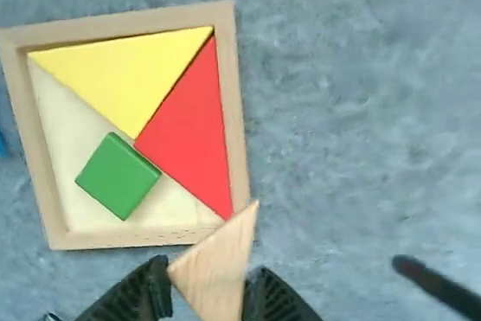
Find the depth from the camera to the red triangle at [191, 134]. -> 201 millimetres
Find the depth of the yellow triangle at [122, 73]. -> 197 millimetres
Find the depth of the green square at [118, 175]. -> 211 millimetres
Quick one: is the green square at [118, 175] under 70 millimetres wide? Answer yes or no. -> yes
